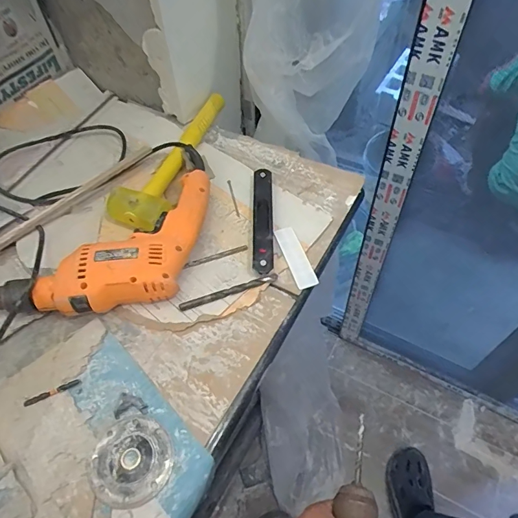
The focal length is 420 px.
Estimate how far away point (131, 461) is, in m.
0.427
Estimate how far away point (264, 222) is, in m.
0.584
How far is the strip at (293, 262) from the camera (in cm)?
56.7
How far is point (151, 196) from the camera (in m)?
0.632
